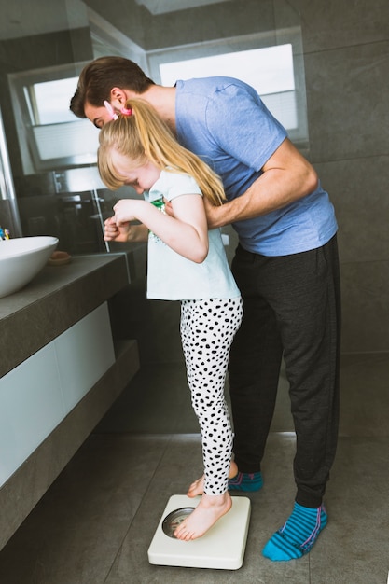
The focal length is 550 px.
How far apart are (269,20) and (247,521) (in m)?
1.70

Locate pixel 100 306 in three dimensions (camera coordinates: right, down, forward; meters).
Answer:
(-0.33, 0.05, 1.93)

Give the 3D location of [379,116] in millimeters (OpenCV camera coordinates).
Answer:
(775, -738, 2328)

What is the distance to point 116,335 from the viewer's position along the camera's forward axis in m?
2.24

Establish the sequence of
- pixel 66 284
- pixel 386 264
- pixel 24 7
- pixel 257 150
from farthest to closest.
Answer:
pixel 386 264 → pixel 24 7 → pixel 66 284 → pixel 257 150

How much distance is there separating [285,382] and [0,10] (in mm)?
1787

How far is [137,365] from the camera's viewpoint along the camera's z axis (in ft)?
7.53

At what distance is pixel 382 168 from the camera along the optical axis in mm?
2412

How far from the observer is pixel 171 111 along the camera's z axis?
1.40m

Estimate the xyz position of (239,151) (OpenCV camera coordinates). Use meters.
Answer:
(0.11, -0.34, 1.33)

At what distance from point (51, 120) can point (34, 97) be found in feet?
0.35

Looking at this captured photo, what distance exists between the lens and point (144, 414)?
7.59ft

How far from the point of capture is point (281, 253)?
1.47m

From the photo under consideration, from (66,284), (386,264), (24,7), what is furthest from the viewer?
(386,264)

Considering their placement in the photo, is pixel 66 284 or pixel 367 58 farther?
pixel 367 58

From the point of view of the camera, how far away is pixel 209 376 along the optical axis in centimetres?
147

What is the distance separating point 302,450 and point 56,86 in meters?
1.62

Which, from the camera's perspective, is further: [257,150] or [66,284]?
[66,284]

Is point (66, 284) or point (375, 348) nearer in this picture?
point (66, 284)

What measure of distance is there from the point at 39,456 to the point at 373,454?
1.16 meters

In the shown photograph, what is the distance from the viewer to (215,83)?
52.9 inches

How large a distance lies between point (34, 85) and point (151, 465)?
1518 millimetres

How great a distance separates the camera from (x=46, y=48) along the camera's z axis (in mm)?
2129
